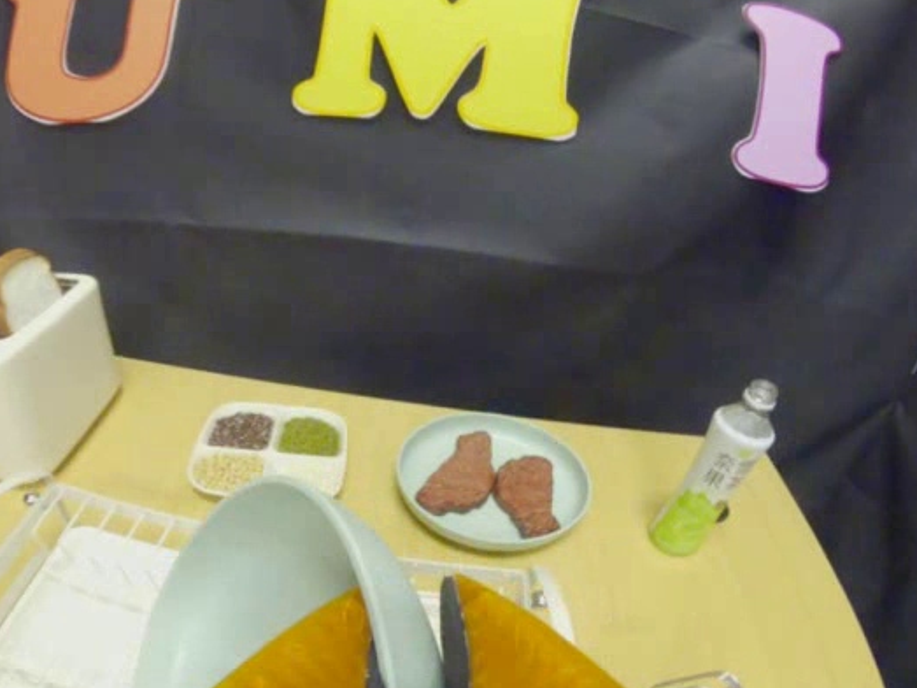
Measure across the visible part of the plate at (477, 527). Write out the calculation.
Actual span ≈ 19.4 cm
Edges: (398, 482), (590, 482)
Span in pixels = 590 − 398 = 192 px
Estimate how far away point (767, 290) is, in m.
0.675
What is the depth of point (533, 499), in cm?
52.3
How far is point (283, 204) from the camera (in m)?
0.653
